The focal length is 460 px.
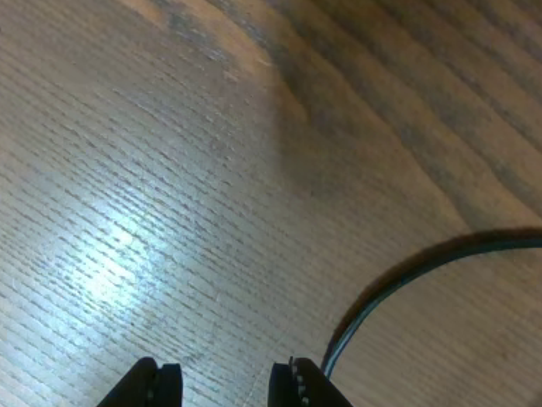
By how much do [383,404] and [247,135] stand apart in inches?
5.15

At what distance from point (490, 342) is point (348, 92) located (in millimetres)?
119

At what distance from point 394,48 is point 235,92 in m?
0.06

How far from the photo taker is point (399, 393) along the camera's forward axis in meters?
0.20

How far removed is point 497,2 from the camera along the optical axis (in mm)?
165

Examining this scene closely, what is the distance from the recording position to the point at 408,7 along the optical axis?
0.16 meters

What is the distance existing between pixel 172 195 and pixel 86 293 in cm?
5.7

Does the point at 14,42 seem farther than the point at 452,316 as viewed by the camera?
No

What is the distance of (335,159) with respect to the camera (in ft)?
0.58

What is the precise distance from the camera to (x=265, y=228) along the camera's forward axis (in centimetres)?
18.1

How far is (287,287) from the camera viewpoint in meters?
0.19

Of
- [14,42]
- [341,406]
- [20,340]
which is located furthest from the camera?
[20,340]

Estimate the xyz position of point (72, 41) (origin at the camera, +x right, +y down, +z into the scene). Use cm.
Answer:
(-7.2, -5.9, 16.1)

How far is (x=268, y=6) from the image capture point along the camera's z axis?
6.36 inches

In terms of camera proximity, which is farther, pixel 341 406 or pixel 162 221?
pixel 162 221

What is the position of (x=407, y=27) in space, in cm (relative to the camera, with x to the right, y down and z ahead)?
(4.7, -6.1, 16.6)

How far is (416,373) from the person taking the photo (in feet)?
0.65

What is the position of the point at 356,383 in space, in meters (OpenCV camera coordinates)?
(0.037, 0.078, 0.199)

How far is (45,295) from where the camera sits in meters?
0.18

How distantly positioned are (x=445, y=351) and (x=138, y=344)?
5.11 inches

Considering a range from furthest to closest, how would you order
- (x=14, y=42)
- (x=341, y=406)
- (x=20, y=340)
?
(x=20, y=340) → (x=14, y=42) → (x=341, y=406)

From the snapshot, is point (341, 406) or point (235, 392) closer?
point (341, 406)

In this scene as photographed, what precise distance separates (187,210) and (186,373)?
0.07 m
